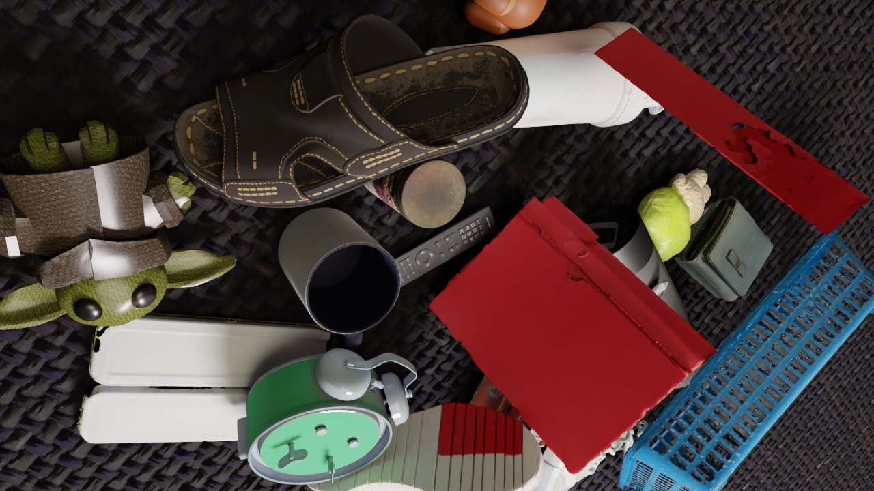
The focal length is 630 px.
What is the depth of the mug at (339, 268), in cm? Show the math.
Edges: (289, 223), (384, 318)
Physical span across the view ~ 11.6 cm
Span in pixels = sqrt((384 - 289)**2 + (318 - 223)**2) = 134 px
Distance = focal length * physical span / span in pixels = 630 * 11.6 / 134 = 54.5 cm
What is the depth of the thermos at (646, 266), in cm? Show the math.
Edges: (607, 206), (687, 322)
Physical span across the view ~ 16.2 cm
Span in pixels = sqrt((687 - 607)**2 + (322 - 206)**2) = 141 px
Distance = focal length * physical span / span in pixels = 630 * 16.2 / 141 = 72.4 cm
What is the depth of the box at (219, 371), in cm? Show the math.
Edges: (91, 350), (326, 350)
Physical span across the view ~ 21.1 cm
Span in pixels = 326 - 91 = 235 px
Distance = focal length * physical span / span in pixels = 630 * 21.1 / 235 = 56.6 cm
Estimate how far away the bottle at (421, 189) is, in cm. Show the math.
Edges: (365, 186), (466, 186)
Physical span across the view ~ 8.5 cm
Span in pixels = 466 - 365 = 101 px
Distance = focal length * physical span / span in pixels = 630 * 8.5 / 101 = 53.0 cm
